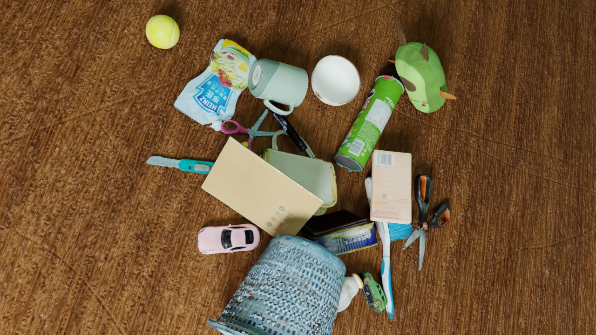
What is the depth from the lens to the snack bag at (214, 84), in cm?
88.9
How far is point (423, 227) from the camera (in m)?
0.950
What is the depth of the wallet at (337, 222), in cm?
88.0
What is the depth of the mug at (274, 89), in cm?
89.4
